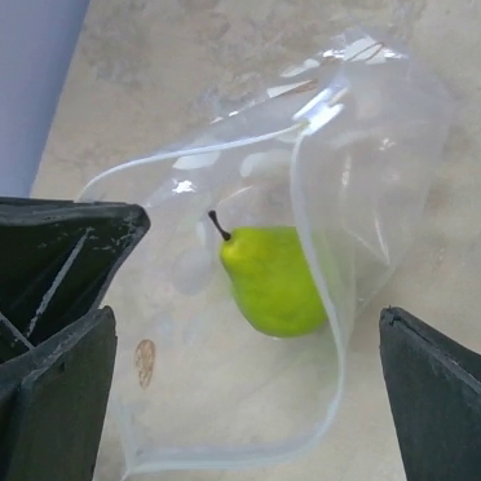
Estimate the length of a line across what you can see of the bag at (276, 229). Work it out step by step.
Real size ≈ 28.9 cm
Opposite edges: (259, 96), (306, 449)
Size in the image = √((306 - 259)² + (449 - 96)²) = 356 px
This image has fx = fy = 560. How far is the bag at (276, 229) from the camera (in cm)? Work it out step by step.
Distance = focal length × real size / size in the image = 560 × 28.9 / 356 = 45.5 cm
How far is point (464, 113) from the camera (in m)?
0.397
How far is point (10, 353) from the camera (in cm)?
18.5
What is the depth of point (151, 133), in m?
0.546
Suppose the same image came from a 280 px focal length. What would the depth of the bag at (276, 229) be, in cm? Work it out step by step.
Distance = focal length × real size / size in the image = 280 × 28.9 / 356 = 22.7 cm
